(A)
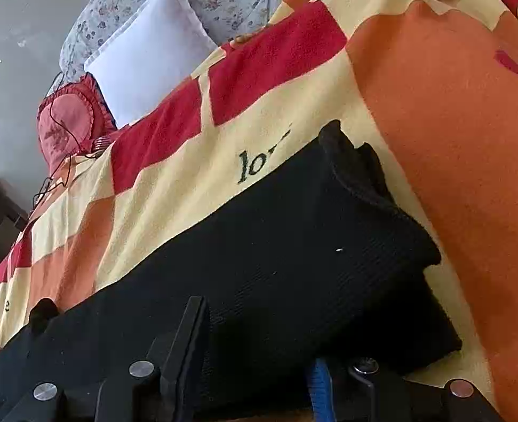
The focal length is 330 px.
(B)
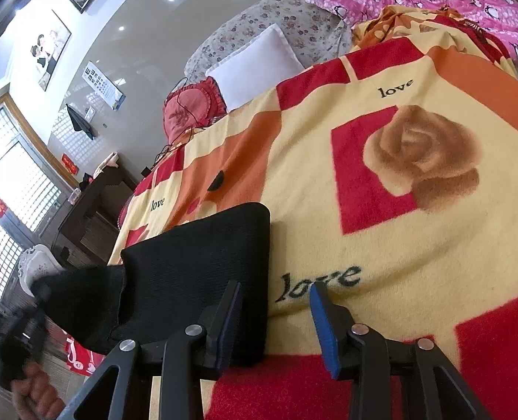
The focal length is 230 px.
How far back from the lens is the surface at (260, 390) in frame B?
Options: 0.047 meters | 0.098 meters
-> 0.098 meters
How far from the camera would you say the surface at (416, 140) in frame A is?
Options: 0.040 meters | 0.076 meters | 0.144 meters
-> 0.144 meters
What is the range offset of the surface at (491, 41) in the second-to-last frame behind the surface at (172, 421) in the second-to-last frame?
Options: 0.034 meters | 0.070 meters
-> 0.070 meters
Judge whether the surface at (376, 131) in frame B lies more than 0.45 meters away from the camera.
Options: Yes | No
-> No
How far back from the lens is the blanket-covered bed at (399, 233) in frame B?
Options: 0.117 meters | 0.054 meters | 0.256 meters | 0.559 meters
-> 0.117 meters
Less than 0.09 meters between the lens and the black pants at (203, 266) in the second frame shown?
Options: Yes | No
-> No
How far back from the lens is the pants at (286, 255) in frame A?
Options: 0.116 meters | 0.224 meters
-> 0.116 meters
